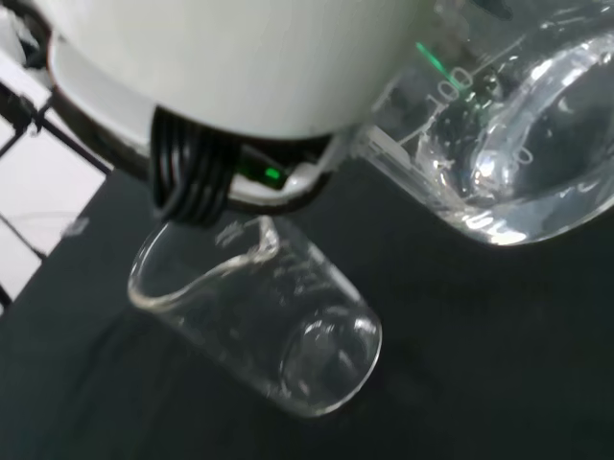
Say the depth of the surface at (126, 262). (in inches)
19.4 in

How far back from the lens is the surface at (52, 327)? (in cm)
49.4 cm

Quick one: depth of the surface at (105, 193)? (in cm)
63.8 cm

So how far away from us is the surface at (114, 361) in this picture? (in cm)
40.2 cm

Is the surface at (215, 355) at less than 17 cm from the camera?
nope

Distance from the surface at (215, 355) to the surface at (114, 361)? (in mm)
100 mm

